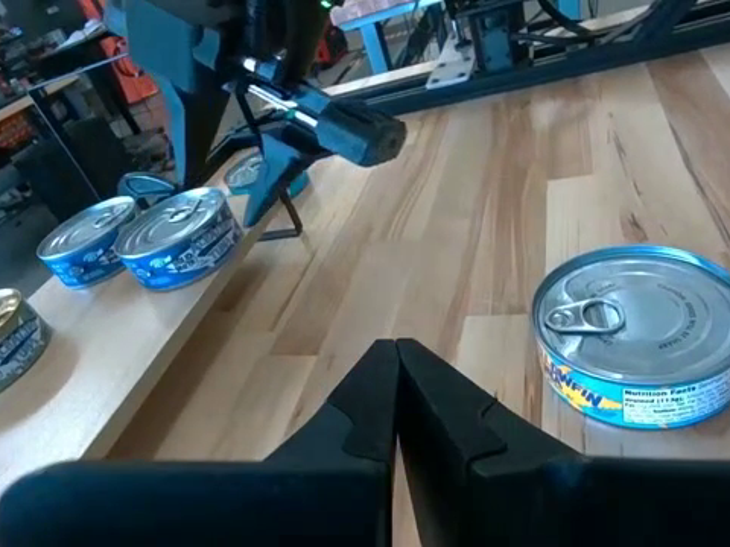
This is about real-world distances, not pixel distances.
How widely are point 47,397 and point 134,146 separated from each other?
418.0cm

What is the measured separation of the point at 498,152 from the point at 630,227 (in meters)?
0.16

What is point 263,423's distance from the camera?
0.903ft

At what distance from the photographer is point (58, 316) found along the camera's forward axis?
35.9 cm

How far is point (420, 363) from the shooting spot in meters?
0.09

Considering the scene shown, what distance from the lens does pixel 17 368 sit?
30.8cm

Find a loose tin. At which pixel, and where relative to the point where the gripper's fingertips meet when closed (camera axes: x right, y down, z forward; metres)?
(644, 335), offset (0.109, 0.006, 0.097)

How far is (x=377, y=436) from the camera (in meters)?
0.06

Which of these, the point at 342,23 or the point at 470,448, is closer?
the point at 470,448

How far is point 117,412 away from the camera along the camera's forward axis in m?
0.26

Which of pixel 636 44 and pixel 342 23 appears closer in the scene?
pixel 636 44

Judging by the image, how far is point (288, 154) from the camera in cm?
26.4

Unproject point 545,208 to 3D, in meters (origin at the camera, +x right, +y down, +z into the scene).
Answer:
(0.127, -0.046, 0.350)

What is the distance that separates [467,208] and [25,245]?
12.516 ft

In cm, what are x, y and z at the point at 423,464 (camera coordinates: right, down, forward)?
(0.9, 3.1, 7.9)

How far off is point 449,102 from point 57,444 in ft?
1.63

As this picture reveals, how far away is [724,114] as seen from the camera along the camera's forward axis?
0.37m

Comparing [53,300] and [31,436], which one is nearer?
[31,436]
